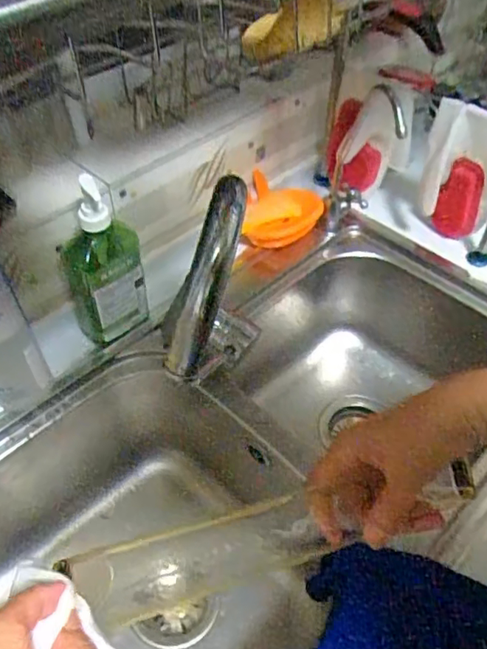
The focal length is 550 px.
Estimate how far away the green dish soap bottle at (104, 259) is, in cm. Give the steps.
Opposite edges: (84, 172), (110, 343)
Physical size: about 19.0 cm
Size in pixels = sqrt((110 - 84)^2 + (343 - 172)^2) = 173 px
Distance = focal length * physical size / size in pixels = 550 * 19.0 / 173 = 60.4 cm
